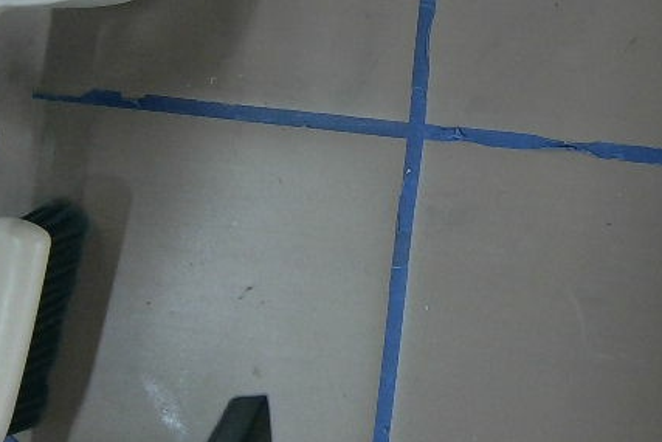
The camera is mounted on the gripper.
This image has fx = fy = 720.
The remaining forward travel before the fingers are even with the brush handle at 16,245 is ten inches.
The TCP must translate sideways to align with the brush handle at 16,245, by ten inches left.
